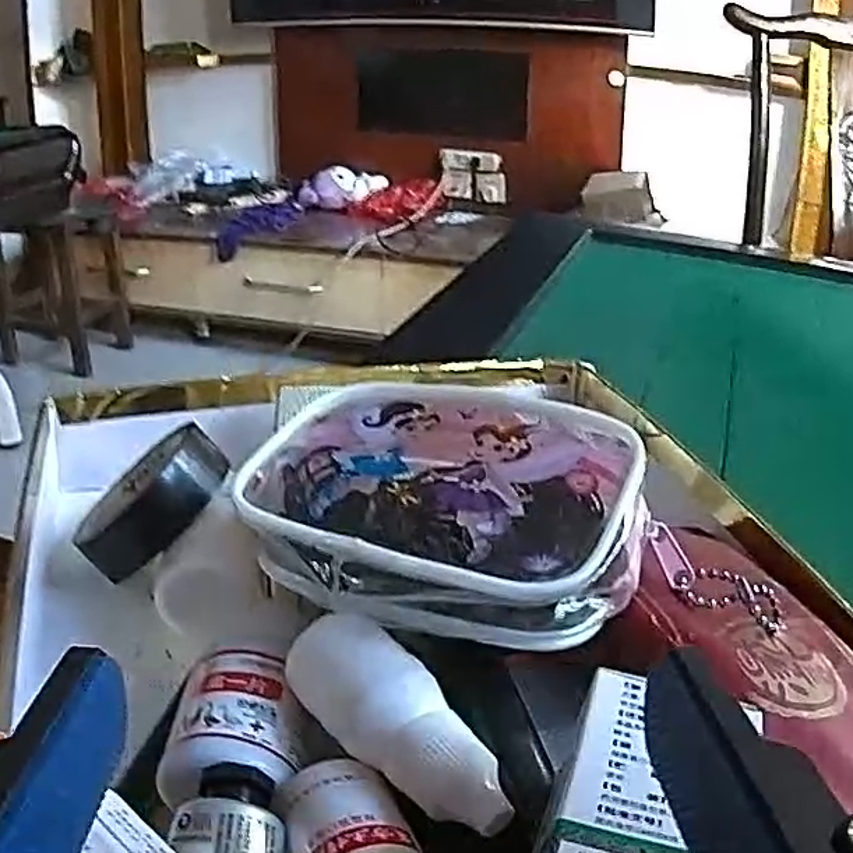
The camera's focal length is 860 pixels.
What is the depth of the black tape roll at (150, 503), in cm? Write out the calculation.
True size: about 5.3 cm
Edges: (92, 565), (215, 443)
Size in the image = sqrt((215 - 92)^2 + (565 - 443)^2) = 173 px
Distance = focal length * true size / size in the image = 860 * 5.3 / 173 = 26.3 cm
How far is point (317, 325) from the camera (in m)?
2.248
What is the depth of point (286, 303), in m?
2.253
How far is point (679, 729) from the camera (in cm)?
9.8
